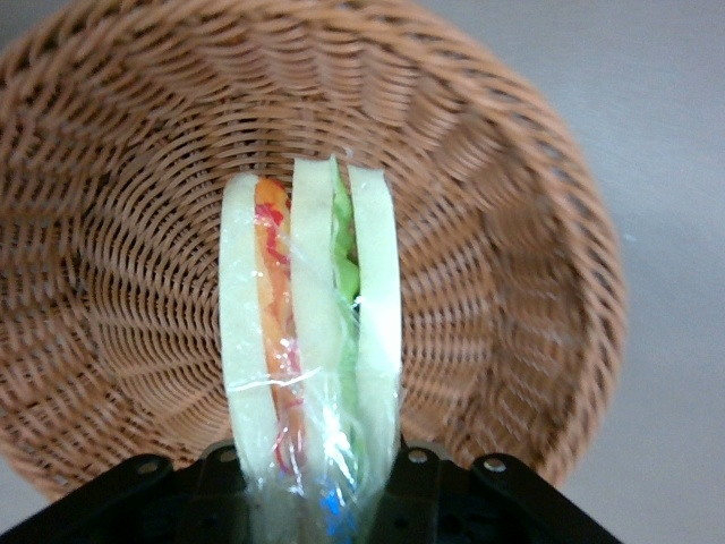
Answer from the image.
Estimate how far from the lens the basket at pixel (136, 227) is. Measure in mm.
213 mm from the camera.
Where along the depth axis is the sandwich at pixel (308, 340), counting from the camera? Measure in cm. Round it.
11 cm from the camera.
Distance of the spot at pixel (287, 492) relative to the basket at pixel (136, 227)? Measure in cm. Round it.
It comes to 17 cm.
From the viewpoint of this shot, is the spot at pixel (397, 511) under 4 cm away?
no
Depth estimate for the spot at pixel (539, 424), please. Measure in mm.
Approximately 205 mm.
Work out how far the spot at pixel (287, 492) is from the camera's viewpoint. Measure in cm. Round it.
10 cm or so.
